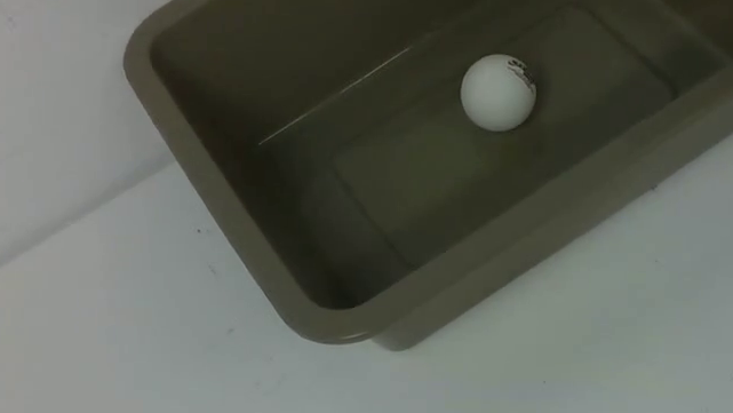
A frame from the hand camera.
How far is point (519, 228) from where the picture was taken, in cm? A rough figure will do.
42 centimeters
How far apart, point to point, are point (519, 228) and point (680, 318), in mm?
115 millimeters
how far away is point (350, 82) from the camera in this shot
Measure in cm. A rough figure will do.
60 centimeters
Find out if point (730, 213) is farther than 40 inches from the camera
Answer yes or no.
No
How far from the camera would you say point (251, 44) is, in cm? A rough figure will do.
55 centimeters
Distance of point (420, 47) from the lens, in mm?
611 millimeters
